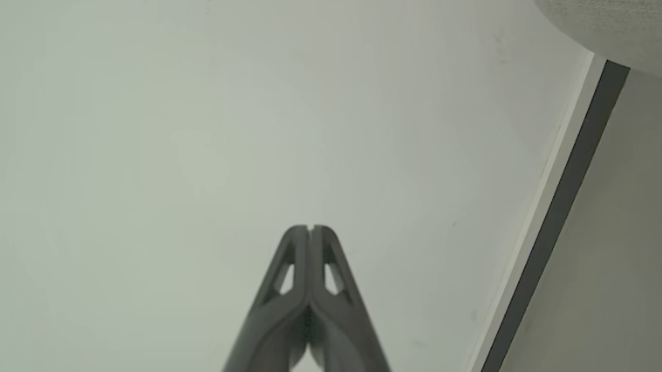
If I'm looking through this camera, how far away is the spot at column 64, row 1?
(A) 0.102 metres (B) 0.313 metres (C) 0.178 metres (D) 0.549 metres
(D) 0.549 metres

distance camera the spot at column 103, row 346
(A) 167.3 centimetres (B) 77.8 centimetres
(B) 77.8 centimetres

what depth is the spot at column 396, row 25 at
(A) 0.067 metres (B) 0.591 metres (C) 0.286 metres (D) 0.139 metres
(B) 0.591 metres

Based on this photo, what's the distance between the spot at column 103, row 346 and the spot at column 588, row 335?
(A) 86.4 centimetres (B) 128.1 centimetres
(A) 86.4 centimetres

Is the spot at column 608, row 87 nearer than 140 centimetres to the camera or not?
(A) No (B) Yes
(B) Yes

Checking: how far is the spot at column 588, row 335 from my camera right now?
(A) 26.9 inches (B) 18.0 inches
(A) 26.9 inches

